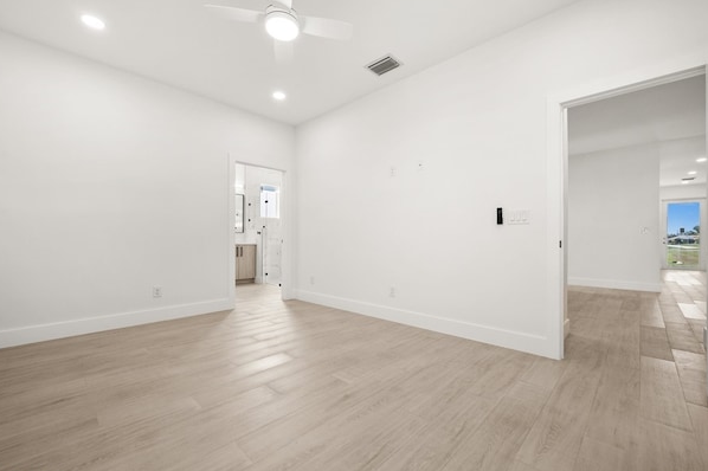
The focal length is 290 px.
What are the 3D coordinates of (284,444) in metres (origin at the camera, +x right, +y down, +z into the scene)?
(-0.33, 1.01, 1.40)

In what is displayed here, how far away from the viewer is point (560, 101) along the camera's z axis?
95.2 inches

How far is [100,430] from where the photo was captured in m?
1.55

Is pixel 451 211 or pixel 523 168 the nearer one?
pixel 523 168

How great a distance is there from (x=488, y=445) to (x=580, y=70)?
2.80 m

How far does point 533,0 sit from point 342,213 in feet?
9.87

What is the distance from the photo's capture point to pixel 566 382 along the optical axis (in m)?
1.98

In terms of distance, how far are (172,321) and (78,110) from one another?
2541mm

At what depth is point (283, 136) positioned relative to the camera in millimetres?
5047

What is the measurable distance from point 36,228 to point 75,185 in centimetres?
55

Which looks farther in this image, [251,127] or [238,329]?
[251,127]

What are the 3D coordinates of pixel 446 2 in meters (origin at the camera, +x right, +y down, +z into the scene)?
(0.77, -1.92, 2.45)

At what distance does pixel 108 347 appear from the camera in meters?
2.80

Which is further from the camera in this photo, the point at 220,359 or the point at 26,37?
the point at 26,37

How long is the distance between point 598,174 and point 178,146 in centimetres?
782

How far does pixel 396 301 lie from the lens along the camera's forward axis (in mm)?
3620

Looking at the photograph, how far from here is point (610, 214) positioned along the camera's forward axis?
19.5 ft

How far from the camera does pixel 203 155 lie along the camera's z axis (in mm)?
4123

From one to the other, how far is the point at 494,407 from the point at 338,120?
13.3 ft

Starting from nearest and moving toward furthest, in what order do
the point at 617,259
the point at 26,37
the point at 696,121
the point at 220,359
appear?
the point at 220,359, the point at 26,37, the point at 696,121, the point at 617,259

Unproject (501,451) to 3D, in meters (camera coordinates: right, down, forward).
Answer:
(0.69, 1.01, 1.33)

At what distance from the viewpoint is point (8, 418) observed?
1.67m

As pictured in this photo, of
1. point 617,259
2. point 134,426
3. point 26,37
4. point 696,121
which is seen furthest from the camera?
point 617,259
